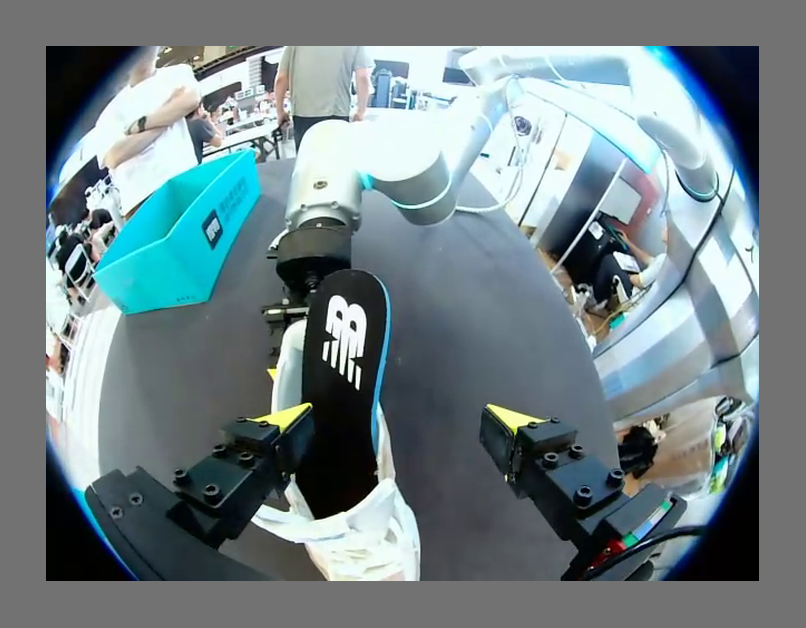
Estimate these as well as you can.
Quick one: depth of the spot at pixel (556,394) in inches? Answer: 10.9in
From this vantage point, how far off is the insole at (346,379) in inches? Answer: 5.9in
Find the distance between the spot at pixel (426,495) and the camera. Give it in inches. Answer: 7.8in
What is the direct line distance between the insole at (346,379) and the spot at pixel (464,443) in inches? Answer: 6.7in
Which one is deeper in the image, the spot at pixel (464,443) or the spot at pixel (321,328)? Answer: The spot at pixel (464,443)
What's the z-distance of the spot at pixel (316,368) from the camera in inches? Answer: 6.0in
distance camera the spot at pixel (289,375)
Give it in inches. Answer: 6.8in
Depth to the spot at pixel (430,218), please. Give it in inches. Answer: 13.1in
